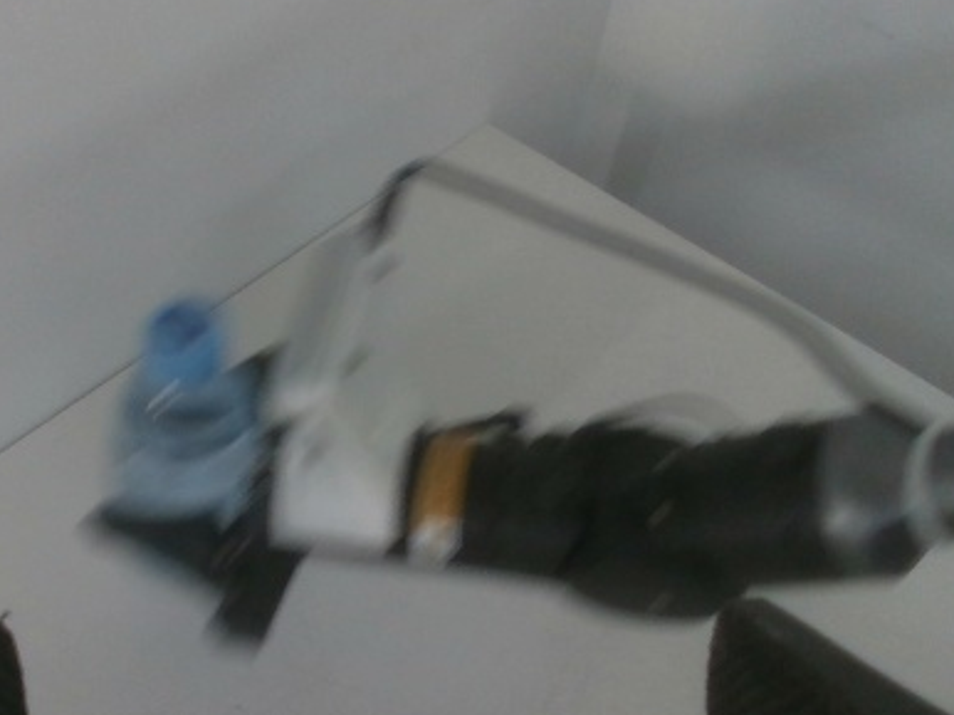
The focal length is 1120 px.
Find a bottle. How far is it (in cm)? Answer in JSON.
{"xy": [189, 446], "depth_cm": 43.3}
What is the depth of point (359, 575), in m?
0.613
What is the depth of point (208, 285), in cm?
71.5
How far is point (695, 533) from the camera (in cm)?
38.0
